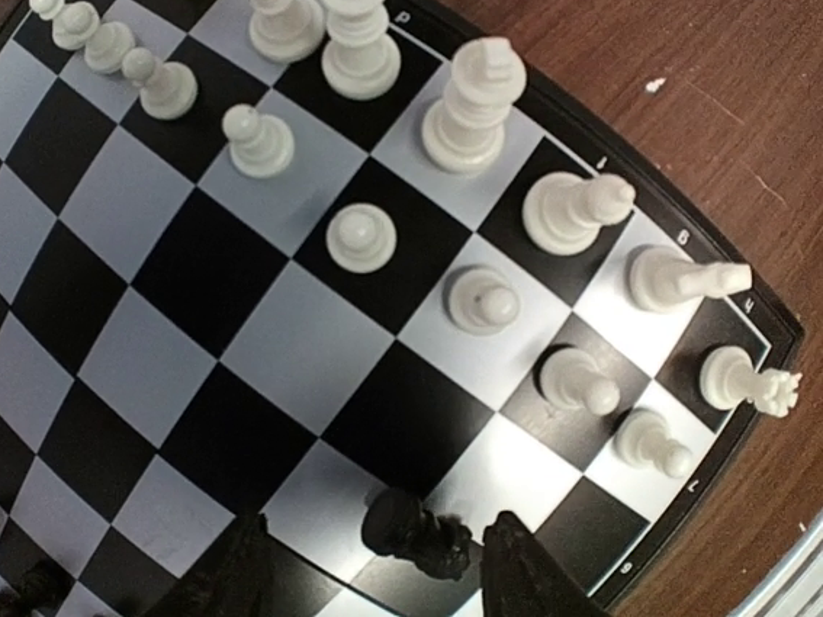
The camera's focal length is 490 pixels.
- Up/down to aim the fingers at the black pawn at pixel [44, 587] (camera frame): down
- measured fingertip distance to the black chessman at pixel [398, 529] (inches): 0.5
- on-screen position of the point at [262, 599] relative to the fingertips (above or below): below
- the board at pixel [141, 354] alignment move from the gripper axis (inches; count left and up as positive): (2.4, 0.8)
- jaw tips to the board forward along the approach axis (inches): 1.4
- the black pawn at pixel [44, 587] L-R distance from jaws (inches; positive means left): 4.3
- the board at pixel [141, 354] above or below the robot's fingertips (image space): above
